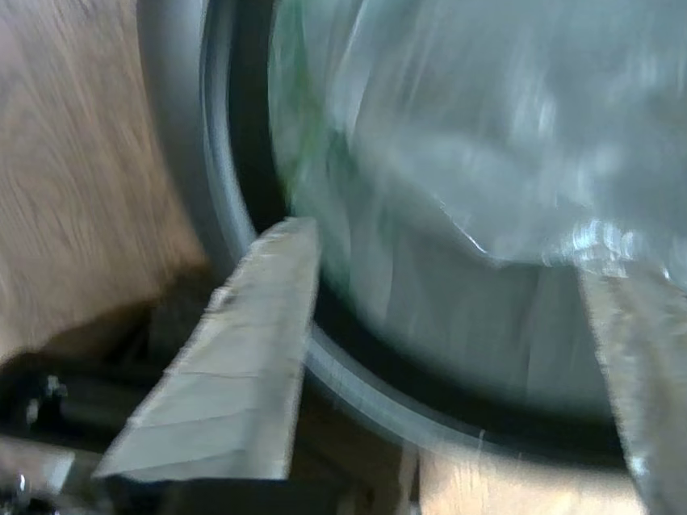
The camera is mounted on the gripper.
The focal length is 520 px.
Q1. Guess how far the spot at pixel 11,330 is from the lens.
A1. Looks like 0.796 meters.

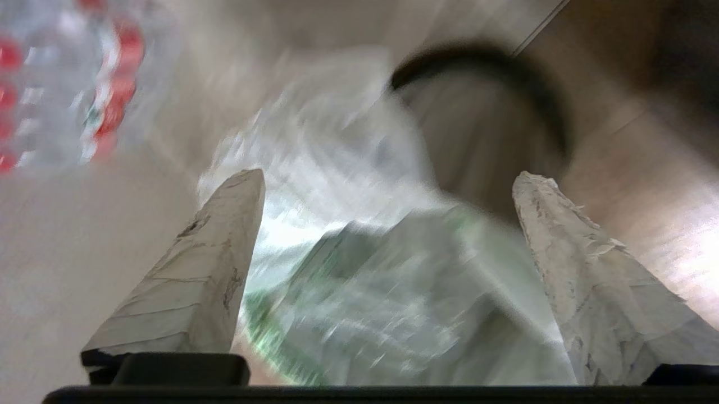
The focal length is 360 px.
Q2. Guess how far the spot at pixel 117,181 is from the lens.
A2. Looks like 0.602 meters.

